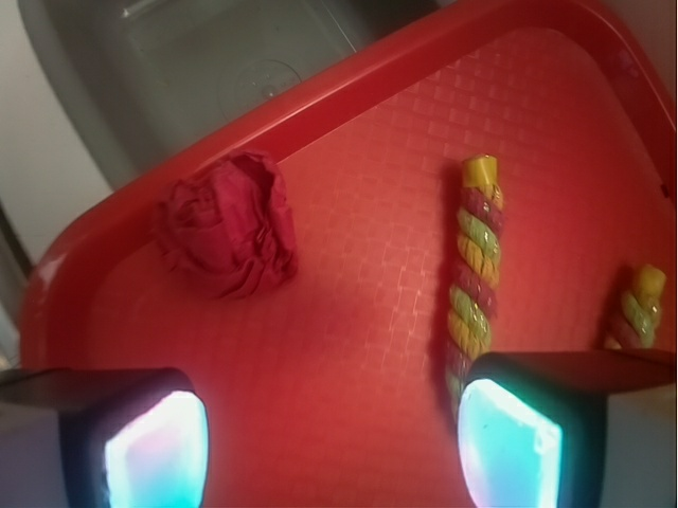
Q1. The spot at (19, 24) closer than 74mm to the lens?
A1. no

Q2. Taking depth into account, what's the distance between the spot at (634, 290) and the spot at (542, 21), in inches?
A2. approx. 5.1in

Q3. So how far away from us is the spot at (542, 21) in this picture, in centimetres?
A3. approx. 15.2cm

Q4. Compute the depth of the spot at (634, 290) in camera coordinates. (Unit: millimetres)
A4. approx. 142mm

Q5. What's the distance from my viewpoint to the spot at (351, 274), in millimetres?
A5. approx. 139mm

